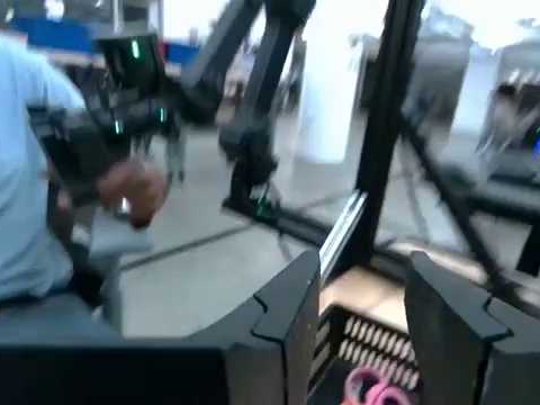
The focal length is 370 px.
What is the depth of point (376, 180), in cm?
48.9
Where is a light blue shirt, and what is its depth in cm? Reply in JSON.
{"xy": [18, 264], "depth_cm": 59.0}
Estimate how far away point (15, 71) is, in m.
0.58
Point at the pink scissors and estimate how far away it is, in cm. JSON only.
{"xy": [361, 377], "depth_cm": 32.1}
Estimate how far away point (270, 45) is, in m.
0.62
